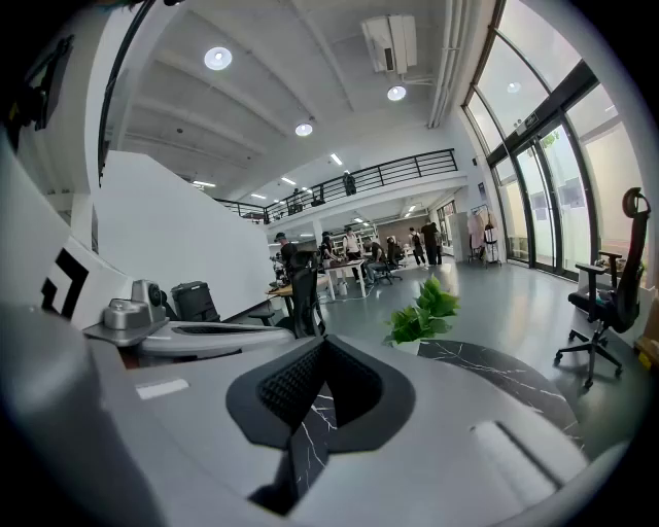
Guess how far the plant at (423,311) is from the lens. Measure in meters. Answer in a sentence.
The plant at (423,311) has a depth from the camera of 0.41 m.
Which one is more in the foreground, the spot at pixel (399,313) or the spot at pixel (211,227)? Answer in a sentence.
Between the spot at pixel (399,313) and the spot at pixel (211,227), the one more in the foreground is the spot at pixel (399,313).
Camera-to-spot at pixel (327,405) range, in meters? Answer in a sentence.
In this image, the depth of the spot at pixel (327,405) is roughly 0.35 m.
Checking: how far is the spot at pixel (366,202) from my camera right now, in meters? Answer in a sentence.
The spot at pixel (366,202) appears at a camera distance of 4.72 m.
